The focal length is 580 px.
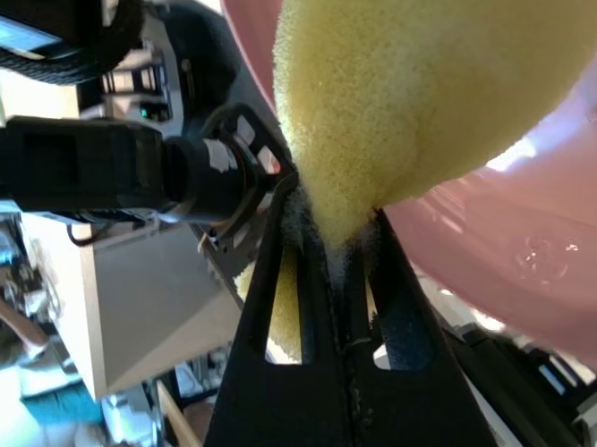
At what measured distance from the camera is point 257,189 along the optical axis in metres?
0.581

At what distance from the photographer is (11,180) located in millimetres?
427

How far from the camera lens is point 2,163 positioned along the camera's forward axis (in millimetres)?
424

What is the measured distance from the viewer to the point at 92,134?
0.469 meters

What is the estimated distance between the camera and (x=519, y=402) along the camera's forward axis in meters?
0.525

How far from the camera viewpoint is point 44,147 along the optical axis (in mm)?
445

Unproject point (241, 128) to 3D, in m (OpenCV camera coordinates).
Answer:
(-0.063, -0.103, 0.616)

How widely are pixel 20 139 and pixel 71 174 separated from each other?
0.047 meters

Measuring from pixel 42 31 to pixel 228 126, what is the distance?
456 millimetres

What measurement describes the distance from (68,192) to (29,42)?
315 millimetres

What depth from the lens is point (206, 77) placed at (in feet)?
7.314

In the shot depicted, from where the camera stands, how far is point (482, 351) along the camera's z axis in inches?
22.09

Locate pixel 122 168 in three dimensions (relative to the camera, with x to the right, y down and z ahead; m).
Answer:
(-0.150, -0.047, 0.478)

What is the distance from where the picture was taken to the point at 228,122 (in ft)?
1.993

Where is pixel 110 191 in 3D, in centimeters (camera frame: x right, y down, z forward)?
(-15.7, -2.7, 47.1)
